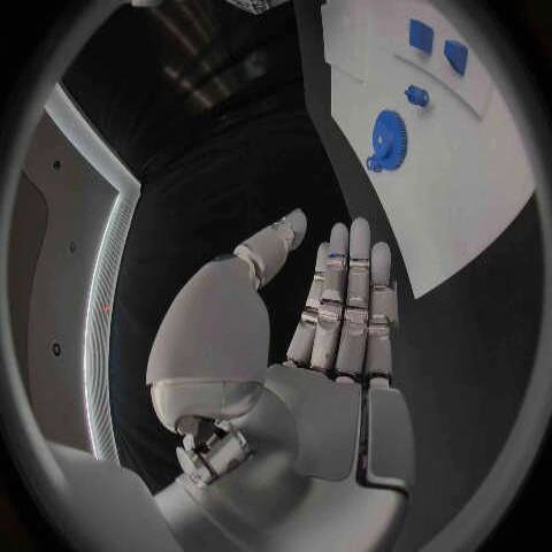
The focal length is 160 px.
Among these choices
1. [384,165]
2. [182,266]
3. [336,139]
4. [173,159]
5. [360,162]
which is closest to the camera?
[384,165]

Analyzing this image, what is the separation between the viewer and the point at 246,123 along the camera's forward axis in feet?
2.97

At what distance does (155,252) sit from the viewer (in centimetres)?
89.2

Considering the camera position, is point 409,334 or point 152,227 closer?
point 409,334

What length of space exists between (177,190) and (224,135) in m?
0.47

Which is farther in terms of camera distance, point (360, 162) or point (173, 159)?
point (173, 159)

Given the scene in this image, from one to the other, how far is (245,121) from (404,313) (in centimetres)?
125.1

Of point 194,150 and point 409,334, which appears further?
point 194,150

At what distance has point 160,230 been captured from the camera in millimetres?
922

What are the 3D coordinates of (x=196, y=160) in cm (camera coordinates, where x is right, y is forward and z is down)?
(-61.2, 96.2, -69.3)

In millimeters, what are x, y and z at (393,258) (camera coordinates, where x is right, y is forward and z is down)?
(180, 209, -23)

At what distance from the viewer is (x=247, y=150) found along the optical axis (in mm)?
870

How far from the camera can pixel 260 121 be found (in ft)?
2.90

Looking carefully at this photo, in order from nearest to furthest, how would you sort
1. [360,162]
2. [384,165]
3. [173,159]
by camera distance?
[384,165]
[360,162]
[173,159]

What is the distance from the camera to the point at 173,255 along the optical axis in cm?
84.1

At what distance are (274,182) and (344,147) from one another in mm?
529

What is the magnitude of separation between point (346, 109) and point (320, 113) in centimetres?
25.3

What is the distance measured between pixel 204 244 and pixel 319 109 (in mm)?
737

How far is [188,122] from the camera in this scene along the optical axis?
34.61 inches

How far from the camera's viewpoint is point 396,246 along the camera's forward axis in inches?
7.87

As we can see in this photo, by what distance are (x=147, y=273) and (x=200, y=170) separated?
68.0 cm

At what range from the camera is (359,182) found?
28.3 centimetres

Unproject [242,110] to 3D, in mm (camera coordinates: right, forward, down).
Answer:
(-272, 915, -991)
